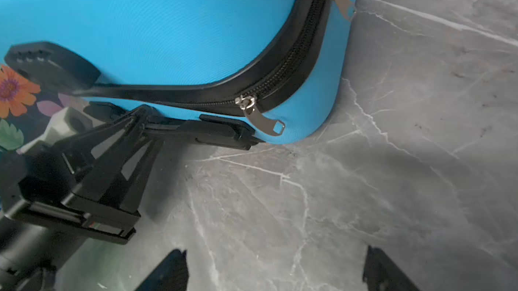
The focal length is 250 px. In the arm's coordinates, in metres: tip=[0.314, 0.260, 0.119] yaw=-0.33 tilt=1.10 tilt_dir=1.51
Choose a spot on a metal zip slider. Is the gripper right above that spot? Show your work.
Metal zip slider: at (268, 126)
Where the gripper would land: (340, 272)
Error right in the picture ≈ -0.020 m
Error up in the picture ≈ 0.080 m
Picture right, in the arm's axes = (cos(yaw), sin(yaw)) = (cos(-0.33), sin(-0.33)) = (0.946, -0.324)
Picture up, in the arm's axes = (-sin(yaw), cos(yaw)) = (0.324, 0.946)
Move = error right · picture right + error up · picture up = -0.020 · (0.946, -0.324) + 0.080 · (0.324, 0.946) = (0.007, 0.082) m
Goal = tip + move = (0.314, 0.260) + (0.007, 0.082) = (0.321, 0.342) m
Length of the move = √(0.007² + 0.082²) = 0.082 m
Lined up (within 0.02 m)? 0.082 ≥ 0.02, so no
